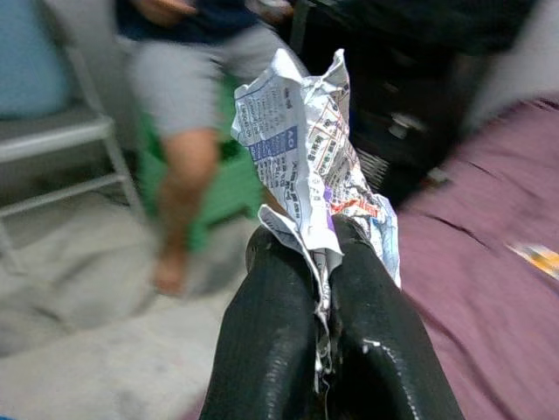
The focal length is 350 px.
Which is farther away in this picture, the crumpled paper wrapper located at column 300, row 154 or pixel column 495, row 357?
pixel column 495, row 357
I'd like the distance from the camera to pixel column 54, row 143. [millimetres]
976
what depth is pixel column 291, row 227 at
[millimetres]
69
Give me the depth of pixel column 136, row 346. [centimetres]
90.6
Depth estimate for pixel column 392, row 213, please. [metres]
0.127
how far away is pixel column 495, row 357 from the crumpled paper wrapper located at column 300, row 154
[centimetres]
46.9
